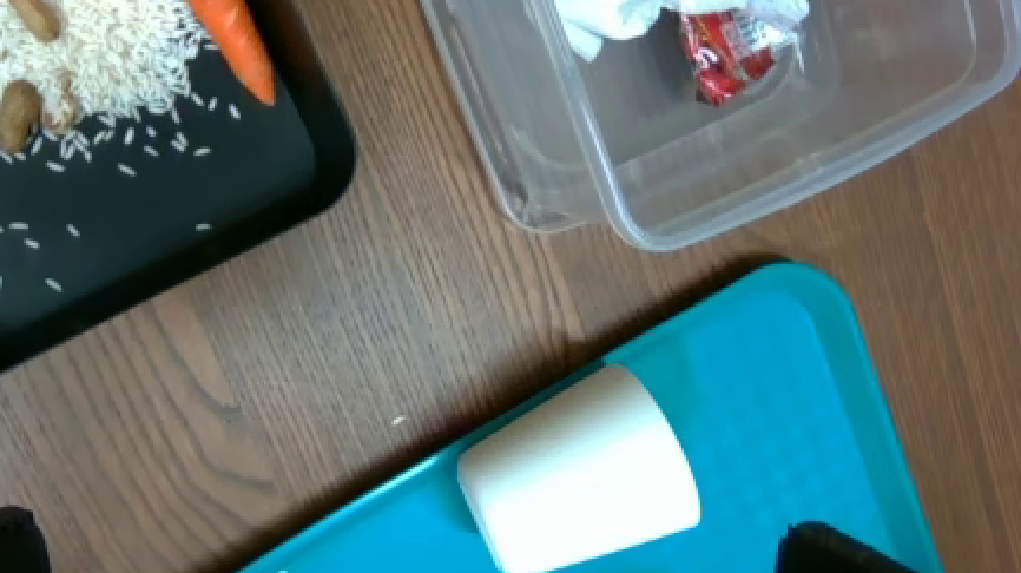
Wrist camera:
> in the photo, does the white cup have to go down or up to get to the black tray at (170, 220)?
Up.
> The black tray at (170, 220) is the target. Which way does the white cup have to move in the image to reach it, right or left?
Left.
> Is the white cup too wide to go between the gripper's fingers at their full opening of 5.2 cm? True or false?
True.
